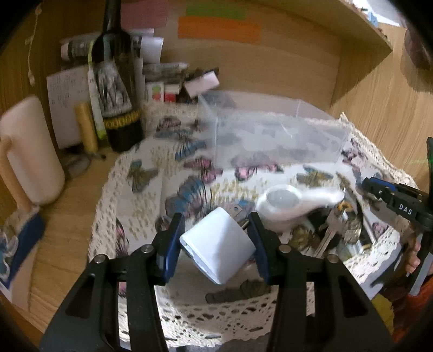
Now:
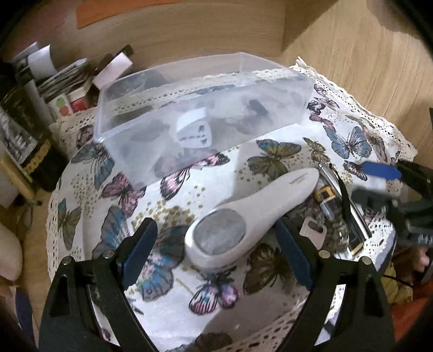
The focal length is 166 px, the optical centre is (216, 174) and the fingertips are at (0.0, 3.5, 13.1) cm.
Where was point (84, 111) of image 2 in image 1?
[173, 104]
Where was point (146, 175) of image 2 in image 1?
[224, 163]
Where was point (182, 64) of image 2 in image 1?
[256, 96]
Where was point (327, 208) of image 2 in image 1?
[346, 214]
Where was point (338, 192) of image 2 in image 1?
[355, 209]
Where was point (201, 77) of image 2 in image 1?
[266, 112]
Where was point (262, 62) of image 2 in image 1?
[314, 111]
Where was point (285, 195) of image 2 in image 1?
[322, 196]
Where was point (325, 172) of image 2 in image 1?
[348, 196]
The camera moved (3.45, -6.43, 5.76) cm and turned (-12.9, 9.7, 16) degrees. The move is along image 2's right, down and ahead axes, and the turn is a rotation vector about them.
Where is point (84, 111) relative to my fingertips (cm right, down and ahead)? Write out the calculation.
Match in image 1: (173, 104)
Lens distortion: too large to triangulate
Depth by eye ≈ 18.7 cm
Right of the camera ≈ -21.1 cm
Down from the camera ≈ -10.1 cm
Offset = (right, down, depth) - fingertips = (-21.1, -10.1, 18.7) - (0.0, 3.5, 13.1) = (-21.1, -13.6, 5.6) cm
Between the fingers? no
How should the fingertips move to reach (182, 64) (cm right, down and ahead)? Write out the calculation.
Match in image 1: (256, 96)
Lens distortion: too large to triangulate
Depth by eye ≈ 22.3 cm
Right of the camera ≈ -5.6 cm
Down from the camera ≈ -18.1 cm
Offset = (right, down, depth) - fingertips = (-5.6, -18.1, 22.3) - (0.0, 3.5, 13.1) = (-5.6, -21.6, 9.2) cm
Between the fingers? no
